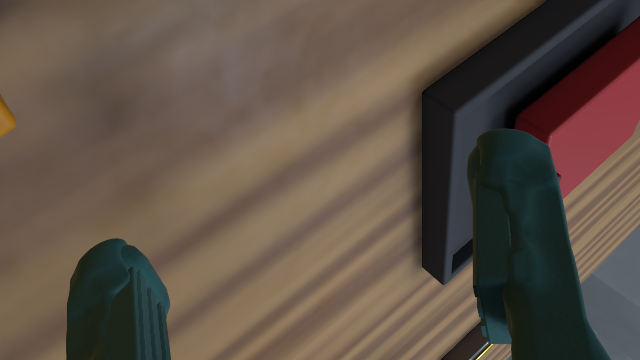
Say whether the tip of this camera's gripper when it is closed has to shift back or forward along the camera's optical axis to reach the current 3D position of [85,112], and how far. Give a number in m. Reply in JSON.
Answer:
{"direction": "forward", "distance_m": 0.026}

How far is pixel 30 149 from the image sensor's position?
0.474 feet

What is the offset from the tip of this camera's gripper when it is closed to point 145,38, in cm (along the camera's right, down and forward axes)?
(-4.5, -4.9, 2.5)

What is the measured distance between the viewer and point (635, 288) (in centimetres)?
334.4

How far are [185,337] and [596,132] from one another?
258 mm

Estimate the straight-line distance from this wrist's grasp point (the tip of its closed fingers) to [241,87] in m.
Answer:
0.074

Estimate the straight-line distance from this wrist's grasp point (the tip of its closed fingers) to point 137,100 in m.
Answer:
0.070

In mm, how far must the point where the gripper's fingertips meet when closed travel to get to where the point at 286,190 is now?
107

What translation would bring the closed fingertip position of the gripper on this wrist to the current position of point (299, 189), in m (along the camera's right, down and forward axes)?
(-0.006, -0.006, 0.112)

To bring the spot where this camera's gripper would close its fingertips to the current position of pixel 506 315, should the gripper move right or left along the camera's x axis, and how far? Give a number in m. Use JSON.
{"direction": "right", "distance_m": 0.033}

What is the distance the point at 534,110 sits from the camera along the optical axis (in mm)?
283

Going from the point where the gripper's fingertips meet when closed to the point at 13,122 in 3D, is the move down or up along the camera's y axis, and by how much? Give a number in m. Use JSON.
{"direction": "up", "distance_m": 0.021}

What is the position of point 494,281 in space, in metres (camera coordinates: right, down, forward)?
(0.027, 0.016, 0.083)

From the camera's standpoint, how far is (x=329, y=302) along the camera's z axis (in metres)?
0.319

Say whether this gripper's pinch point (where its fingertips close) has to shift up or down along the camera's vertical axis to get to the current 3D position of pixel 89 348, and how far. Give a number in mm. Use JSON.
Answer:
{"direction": "down", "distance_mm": 21}

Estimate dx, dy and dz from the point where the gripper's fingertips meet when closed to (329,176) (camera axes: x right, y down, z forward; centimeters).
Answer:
(0.7, -1.1, 12.1)

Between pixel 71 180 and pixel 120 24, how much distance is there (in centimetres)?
4.9

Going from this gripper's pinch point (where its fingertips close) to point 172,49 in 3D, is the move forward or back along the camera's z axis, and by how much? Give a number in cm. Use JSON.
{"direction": "forward", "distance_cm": 3.2}

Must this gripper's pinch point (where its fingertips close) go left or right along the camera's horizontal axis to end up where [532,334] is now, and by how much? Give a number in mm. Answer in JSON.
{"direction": "right", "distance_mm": 32}

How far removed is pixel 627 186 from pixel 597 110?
48.3cm
